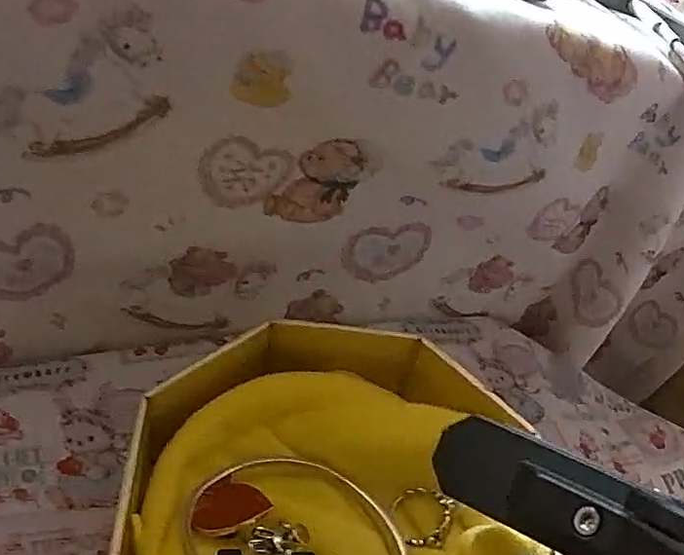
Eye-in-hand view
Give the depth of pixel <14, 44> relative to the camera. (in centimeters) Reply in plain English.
The distance between the lens and pixel <14, 44> is 11.9 cm.
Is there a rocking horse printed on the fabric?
Yes, rocking horses are printed on the fabric.
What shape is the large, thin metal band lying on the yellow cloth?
A round ring
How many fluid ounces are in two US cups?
16 fluid ounces
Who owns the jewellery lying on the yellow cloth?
I can't tell from the photo who owns the jewellery.
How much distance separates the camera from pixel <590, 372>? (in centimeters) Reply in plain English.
Looking through the camera, pixel <590, 372> is about 37.6 cm away.
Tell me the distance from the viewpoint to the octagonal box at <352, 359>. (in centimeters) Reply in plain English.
Relative to the camera, the octagonal box at <352, 359> sits at a depth of 19.5 cm.
